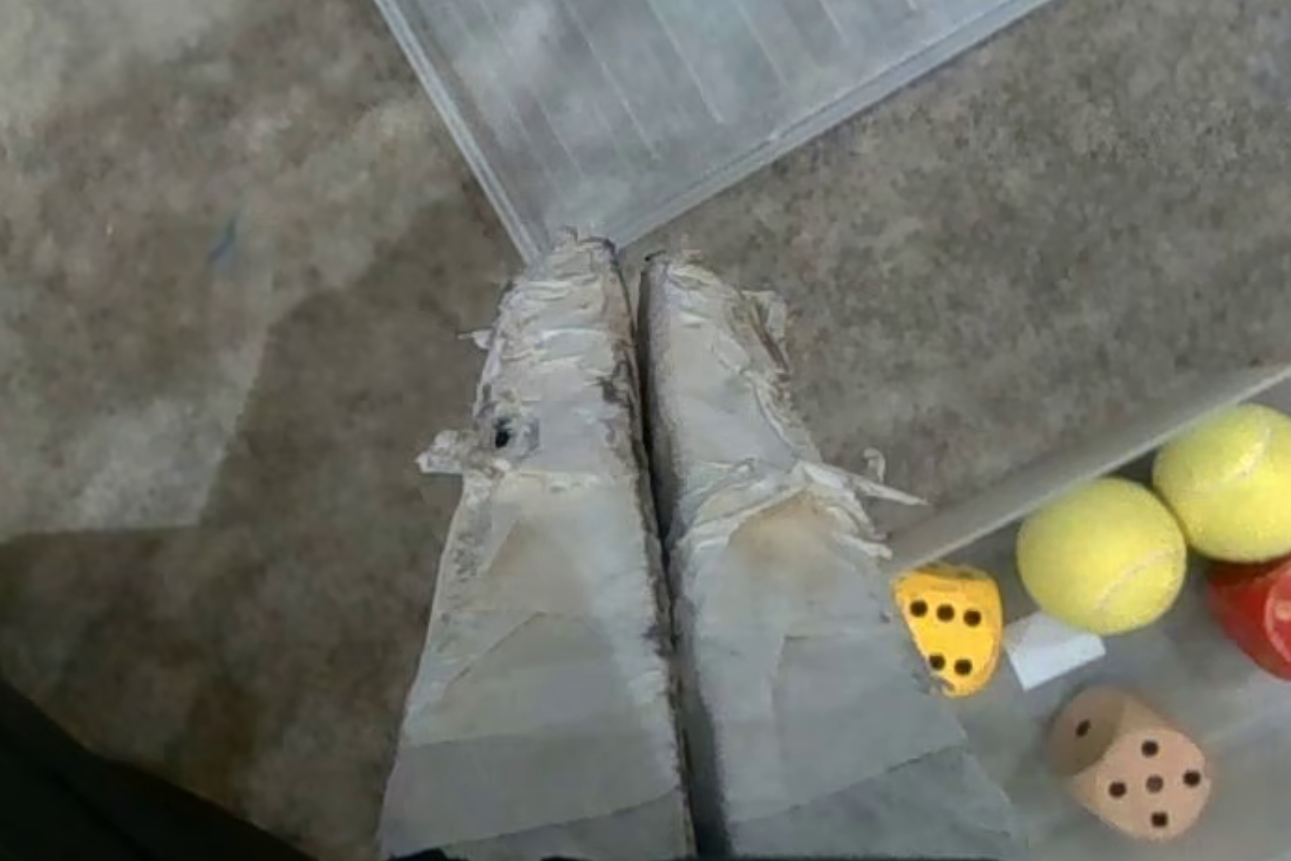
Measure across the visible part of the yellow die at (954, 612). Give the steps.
Physical size ≈ 5.3 cm
Edges: (933, 566), (987, 680)
Size in pixels = sqrt((987 - 933)^2 + (680 - 566)^2) = 126 px
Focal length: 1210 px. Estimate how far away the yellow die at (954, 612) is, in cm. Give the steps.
Distance from the camera = focal length * physical size / size in pixels = 1210 * 5.3 / 126 = 50.9 cm
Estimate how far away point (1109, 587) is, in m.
0.499
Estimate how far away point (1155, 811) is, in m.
0.511
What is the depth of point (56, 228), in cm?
58.3
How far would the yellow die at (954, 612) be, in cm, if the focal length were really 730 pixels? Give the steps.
Distance from the camera = focal length * physical size / size in pixels = 730 * 5.3 / 126 = 30.7 cm
